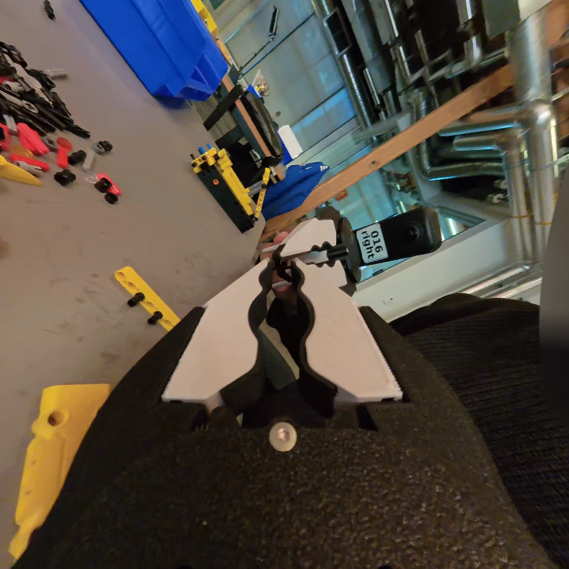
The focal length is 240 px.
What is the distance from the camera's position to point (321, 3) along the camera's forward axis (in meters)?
4.52

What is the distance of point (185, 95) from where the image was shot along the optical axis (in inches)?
14.27

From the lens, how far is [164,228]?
214 millimetres

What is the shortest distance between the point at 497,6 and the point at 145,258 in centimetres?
300.7

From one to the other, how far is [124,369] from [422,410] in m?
0.14

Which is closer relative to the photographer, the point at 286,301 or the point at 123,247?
the point at 123,247

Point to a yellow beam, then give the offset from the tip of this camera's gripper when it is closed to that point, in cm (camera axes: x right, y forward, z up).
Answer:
[148,294], offset (-8.7, 0.0, -2.1)

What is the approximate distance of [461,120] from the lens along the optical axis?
2.44 m

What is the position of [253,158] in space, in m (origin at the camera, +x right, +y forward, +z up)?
(-0.249, 1.936, 1.023)

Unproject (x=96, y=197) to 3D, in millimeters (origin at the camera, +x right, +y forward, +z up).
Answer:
(-128, 163, 59)

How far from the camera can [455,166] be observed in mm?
3055

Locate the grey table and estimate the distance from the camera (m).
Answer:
(148, 215), 0.202 m

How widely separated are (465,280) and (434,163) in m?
1.86

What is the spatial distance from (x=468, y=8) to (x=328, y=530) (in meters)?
3.30

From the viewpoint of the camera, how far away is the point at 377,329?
0.09 metres

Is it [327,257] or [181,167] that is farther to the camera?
[181,167]

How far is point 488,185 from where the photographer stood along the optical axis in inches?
119.49

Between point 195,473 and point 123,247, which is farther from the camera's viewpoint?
point 123,247

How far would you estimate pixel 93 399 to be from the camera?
10.1 centimetres

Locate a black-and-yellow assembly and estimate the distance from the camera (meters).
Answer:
(228,184), 0.347 meters
